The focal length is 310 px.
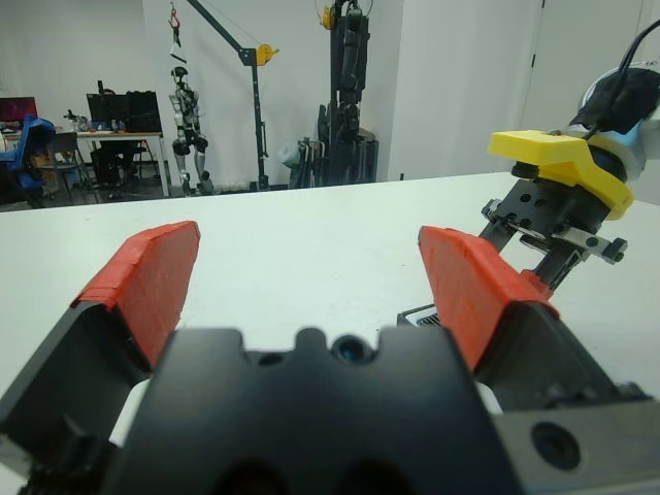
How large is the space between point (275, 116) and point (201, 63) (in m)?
0.686

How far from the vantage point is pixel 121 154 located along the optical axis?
2999 mm

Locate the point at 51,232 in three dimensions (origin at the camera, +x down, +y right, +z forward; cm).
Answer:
(-3.8, -36.6, 43.4)

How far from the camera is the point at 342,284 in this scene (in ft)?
1.058

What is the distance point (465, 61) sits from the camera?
7.172ft

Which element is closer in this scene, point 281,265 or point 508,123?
point 281,265

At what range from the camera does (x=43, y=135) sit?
2.376 metres

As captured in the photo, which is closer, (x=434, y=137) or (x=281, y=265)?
(x=281, y=265)

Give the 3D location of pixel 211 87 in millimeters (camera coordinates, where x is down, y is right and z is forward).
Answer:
(-1400, -797, 2511)

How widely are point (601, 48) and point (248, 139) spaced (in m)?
2.484

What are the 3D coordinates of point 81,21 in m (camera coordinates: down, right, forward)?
(-2.181, -2.085, 2.743)

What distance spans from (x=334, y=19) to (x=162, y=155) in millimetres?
1811

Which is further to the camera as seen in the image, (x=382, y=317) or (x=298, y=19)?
(x=298, y=19)

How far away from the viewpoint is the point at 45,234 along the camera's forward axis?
42.5 cm

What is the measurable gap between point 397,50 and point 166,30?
5.660ft

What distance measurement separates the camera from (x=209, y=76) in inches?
97.40

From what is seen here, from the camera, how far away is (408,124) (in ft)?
7.560

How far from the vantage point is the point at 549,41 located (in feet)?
6.784

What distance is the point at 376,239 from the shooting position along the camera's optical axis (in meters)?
0.437

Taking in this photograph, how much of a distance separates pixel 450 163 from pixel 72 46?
3.559 meters

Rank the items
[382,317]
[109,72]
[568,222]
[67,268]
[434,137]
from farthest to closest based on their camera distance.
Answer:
[109,72]
[434,137]
[67,268]
[382,317]
[568,222]

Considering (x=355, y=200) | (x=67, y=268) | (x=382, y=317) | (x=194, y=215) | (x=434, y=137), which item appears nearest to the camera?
(x=382, y=317)

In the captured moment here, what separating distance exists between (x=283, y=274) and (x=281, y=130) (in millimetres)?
2721
